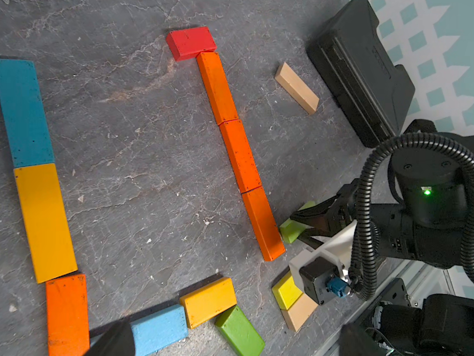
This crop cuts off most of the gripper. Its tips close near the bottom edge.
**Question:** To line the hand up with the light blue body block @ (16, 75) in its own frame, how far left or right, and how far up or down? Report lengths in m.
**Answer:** left 0.188m; up 0.053m

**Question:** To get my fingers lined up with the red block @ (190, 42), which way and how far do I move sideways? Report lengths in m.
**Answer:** left 0.055m

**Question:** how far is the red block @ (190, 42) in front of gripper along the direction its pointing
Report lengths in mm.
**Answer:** ~328mm

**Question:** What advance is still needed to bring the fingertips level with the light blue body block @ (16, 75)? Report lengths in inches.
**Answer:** ~7.6in

